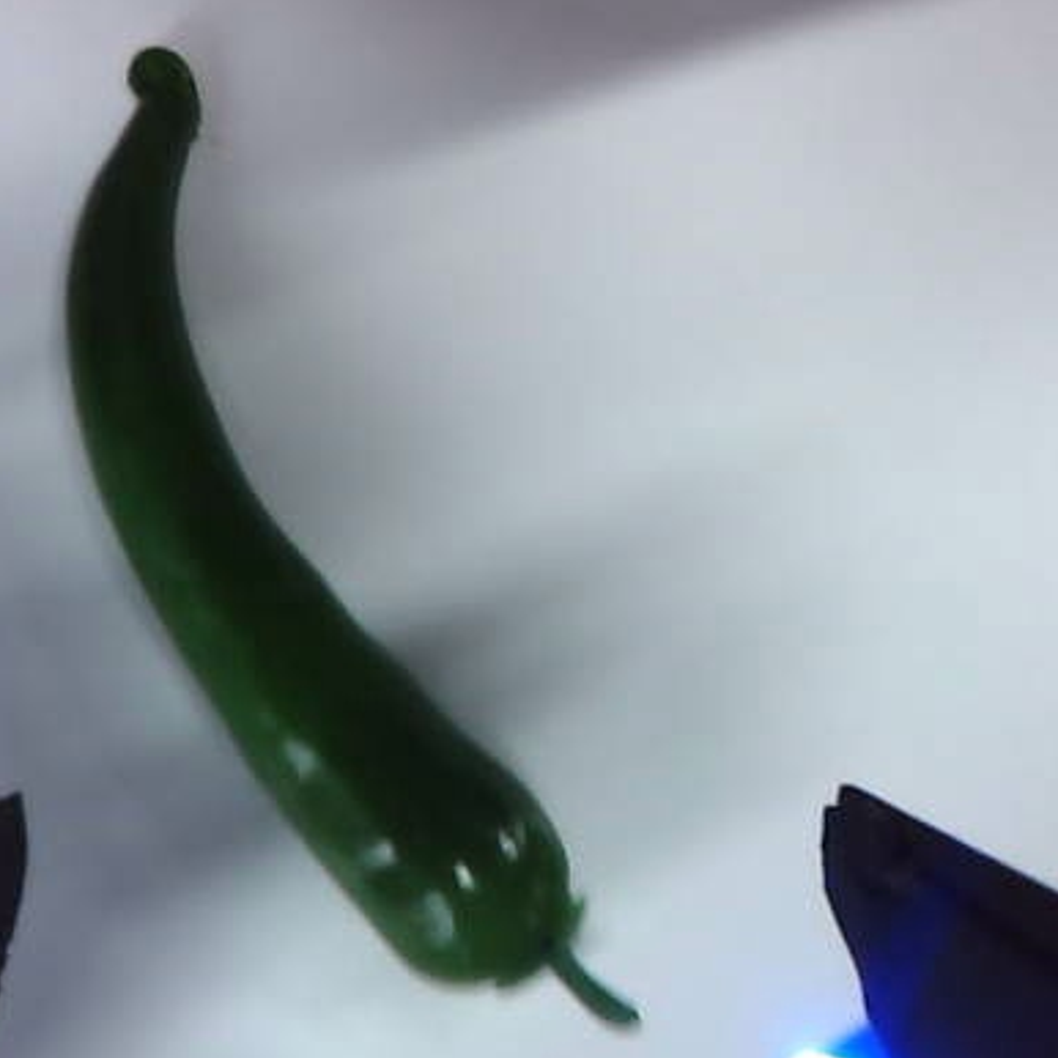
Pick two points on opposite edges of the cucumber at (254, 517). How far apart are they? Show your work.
Physical size ≈ 13.9 cm
Edge pixels: (93, 181), (480, 986)
Apparent size = √((480 - 93)² + (986 - 181)²) = 893 px
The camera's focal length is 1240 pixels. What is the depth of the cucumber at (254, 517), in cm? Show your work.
Depth = focal length · physical size / apparent size = 1240 · 13.9 / 893 = 19.3 cm
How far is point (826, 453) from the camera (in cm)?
23.8
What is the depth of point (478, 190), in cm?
22.6
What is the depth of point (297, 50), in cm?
22.1
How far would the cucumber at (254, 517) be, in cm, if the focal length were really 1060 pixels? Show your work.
Depth = focal length · physical size / apparent size = 1060 · 13.9 / 893 = 16.5 cm
